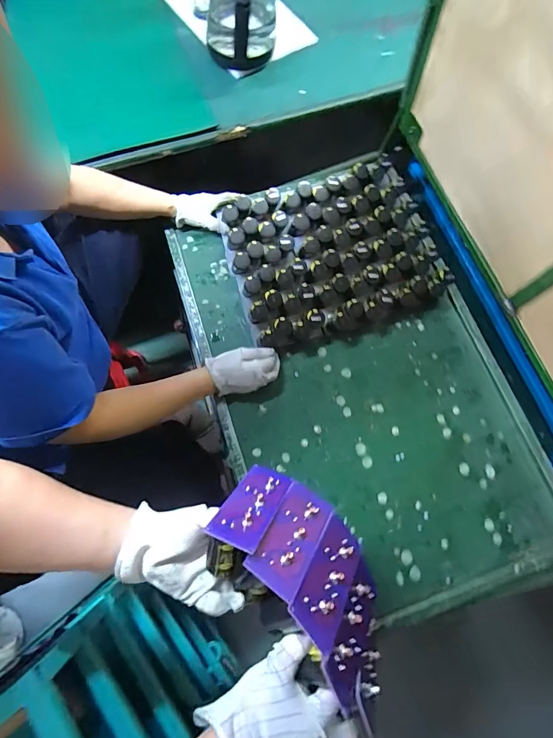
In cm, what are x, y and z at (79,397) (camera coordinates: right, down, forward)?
(-23.3, 3.1, 44.5)

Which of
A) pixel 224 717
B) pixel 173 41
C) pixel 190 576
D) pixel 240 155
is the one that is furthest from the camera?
pixel 240 155

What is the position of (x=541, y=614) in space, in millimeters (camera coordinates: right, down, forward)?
(924, 849, 1563)

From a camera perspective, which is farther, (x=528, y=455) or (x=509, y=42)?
(x=528, y=455)

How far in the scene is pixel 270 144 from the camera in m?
1.177

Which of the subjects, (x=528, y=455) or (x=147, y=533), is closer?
(x=147, y=533)

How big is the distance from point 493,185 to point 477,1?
0.908 ft

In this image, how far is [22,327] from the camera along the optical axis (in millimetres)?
367

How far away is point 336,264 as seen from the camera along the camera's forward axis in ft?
2.520

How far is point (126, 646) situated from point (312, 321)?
0.602m

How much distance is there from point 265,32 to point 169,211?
1.439 ft

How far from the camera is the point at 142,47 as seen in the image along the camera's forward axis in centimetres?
93.2

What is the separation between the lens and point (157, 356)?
134.8cm

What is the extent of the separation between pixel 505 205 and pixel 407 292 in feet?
0.697

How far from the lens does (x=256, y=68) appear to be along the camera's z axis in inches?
31.07

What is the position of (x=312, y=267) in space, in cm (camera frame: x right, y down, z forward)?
(7.0, -21.0, 77.7)

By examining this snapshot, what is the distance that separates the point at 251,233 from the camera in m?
0.771

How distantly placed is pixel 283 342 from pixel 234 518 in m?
0.378

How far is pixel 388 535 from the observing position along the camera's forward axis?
72.3 centimetres

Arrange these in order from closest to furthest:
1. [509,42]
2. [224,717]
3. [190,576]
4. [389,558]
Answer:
1. [224,717]
2. [190,576]
3. [509,42]
4. [389,558]

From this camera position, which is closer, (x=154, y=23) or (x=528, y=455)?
(x=528, y=455)

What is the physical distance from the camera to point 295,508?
464 millimetres

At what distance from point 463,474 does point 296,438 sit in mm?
305
